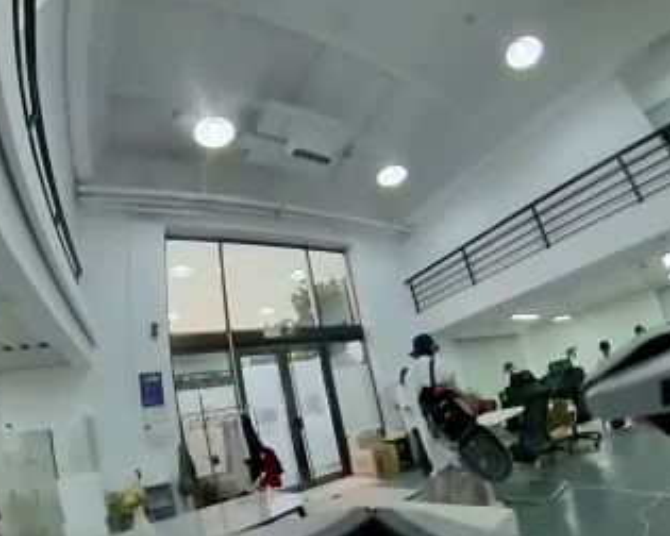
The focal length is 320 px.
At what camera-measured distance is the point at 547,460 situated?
2.65 metres

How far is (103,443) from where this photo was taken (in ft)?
9.93

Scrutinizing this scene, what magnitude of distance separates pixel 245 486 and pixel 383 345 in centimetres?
349.1

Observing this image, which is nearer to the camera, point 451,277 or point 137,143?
point 137,143

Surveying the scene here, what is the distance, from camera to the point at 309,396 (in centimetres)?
490.7

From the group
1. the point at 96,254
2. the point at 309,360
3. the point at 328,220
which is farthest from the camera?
the point at 328,220

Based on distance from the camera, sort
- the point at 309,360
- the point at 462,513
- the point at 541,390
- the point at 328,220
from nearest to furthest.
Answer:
the point at 462,513 → the point at 541,390 → the point at 309,360 → the point at 328,220

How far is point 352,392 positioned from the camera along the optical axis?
17.409 feet

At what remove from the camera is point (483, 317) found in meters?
5.71

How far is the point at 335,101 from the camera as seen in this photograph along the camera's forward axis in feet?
16.00

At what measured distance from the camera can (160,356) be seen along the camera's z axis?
393.5 cm

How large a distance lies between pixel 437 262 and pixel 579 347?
369.1 cm

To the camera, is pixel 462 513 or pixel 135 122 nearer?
pixel 462 513

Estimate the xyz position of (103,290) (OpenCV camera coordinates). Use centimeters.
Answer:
(-313.1, 15.6, 395.8)

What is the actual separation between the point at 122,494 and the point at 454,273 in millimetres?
5945

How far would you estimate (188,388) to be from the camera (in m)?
4.03

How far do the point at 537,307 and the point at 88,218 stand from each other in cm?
774.7

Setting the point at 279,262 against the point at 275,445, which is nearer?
the point at 275,445

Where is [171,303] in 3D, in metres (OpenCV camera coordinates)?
(-2.411, 0.433, 4.537)

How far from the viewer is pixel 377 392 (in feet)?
17.91

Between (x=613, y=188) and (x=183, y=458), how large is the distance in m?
6.75

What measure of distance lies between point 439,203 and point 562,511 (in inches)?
233.95

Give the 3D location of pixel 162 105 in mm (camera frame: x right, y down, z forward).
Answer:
(-2389, -2353, 4277)
